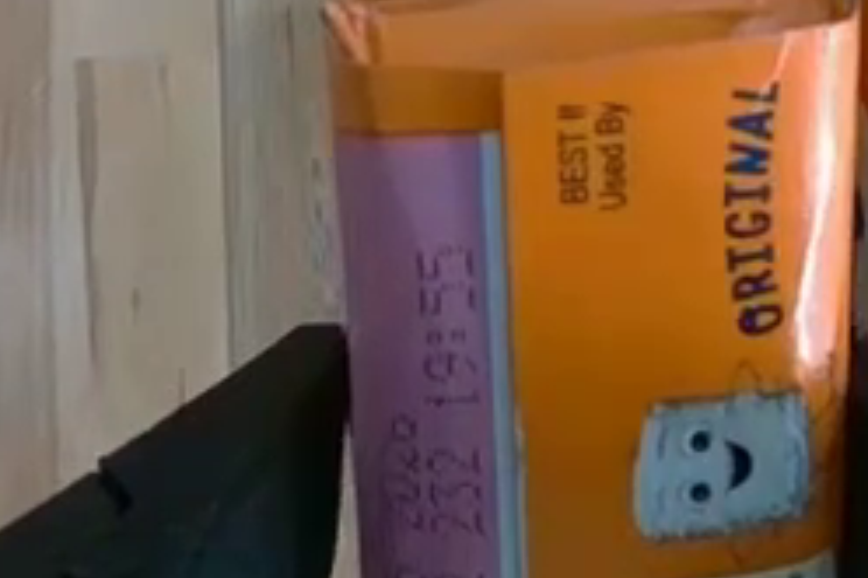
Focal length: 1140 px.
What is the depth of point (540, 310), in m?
0.083
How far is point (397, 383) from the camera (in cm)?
8.7
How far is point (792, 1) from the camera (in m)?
0.084
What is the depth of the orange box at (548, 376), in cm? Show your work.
True span ~ 3.8 cm
Opposite edges: (351, 376), (848, 376)
Apparent span = 848 - 351 = 497 px
Distance from the camera = focal length * true span / apparent span = 1140 * 3.8 / 497 = 8.7 cm
